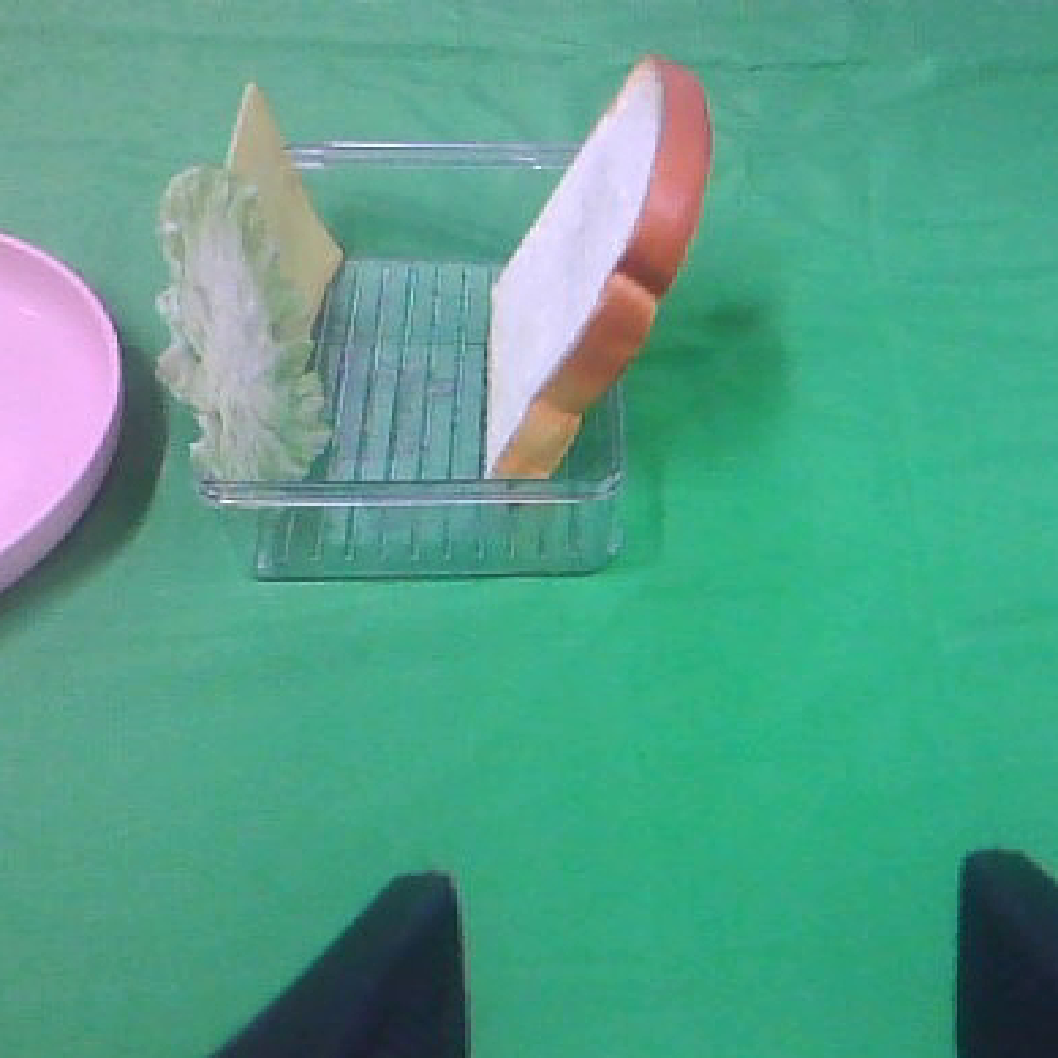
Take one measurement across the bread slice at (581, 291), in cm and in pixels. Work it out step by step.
True span ≈ 13.7 cm
Edges: (487, 440), (704, 100)
Apparent span = √((704 − 487)² + (440 − 100)²) = 403 px
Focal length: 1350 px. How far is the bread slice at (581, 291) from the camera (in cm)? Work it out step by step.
Distance = focal length × true span / apparent span = 1350 × 13.7 / 403 = 45.9 cm
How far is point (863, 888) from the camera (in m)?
0.391
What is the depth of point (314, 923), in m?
0.375
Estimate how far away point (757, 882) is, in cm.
39.1
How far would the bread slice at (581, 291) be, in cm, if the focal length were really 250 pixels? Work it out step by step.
Distance = focal length × true span / apparent span = 250 × 13.7 / 403 = 8.5 cm
